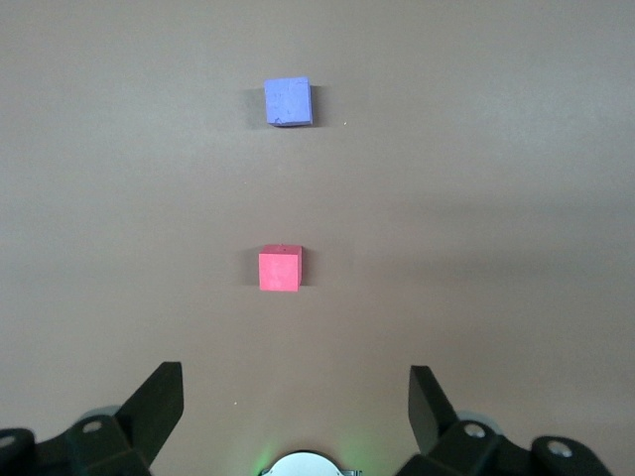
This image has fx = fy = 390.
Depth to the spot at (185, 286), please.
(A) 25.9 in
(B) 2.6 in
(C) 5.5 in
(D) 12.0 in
(A) 25.9 in
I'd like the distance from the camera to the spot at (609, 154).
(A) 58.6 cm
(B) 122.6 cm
(A) 58.6 cm
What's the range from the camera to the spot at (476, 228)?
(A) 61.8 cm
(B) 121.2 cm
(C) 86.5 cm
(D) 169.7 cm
(A) 61.8 cm
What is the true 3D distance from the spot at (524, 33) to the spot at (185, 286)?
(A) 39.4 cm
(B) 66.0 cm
(B) 66.0 cm
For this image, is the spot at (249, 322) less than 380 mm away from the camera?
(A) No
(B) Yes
(A) No
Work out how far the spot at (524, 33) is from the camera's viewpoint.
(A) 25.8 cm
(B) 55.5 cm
(B) 55.5 cm
